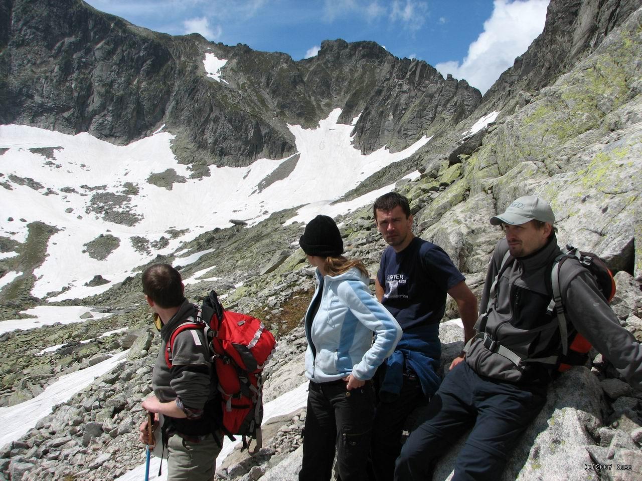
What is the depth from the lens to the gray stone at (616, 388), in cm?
364.6
